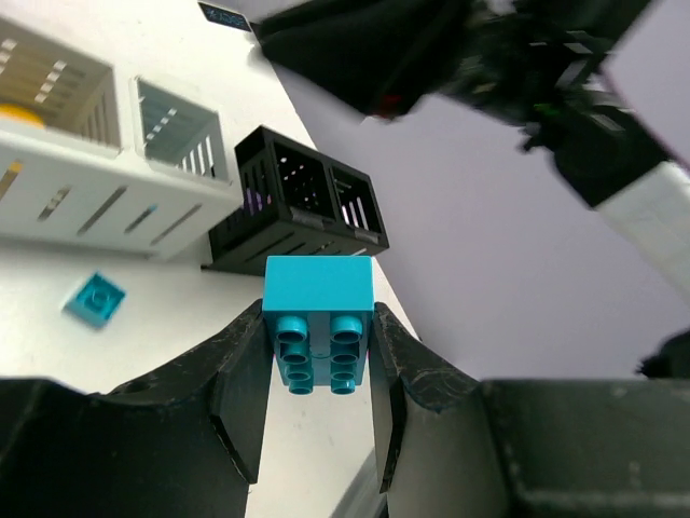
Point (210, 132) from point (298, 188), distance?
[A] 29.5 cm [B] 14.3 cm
B

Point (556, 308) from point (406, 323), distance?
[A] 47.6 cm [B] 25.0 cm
B

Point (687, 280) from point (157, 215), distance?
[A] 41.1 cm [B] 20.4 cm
A

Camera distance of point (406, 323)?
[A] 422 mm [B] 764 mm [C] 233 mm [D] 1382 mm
B

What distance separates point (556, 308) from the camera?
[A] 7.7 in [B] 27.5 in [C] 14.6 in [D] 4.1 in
B

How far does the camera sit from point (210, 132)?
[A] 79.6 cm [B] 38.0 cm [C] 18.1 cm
B

